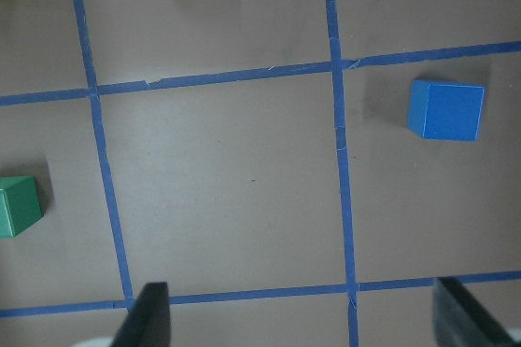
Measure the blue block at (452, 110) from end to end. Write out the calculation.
Actual span ≈ 6.2 cm
Opposite edges: (409, 107), (479, 113)
Apparent span = √((479 - 409)² + (113 - 107)²) = 70 px
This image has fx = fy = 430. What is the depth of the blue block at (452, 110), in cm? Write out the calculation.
Depth = focal length × actual span / apparent span = 430 × 6.2 / 70 = 38.1 cm
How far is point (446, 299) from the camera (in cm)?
13.4
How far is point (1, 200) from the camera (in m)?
0.41
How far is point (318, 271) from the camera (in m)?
0.47
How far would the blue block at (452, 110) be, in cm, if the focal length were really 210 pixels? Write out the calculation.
Depth = focal length × actual span / apparent span = 210 × 6.2 / 70 = 18.6 cm
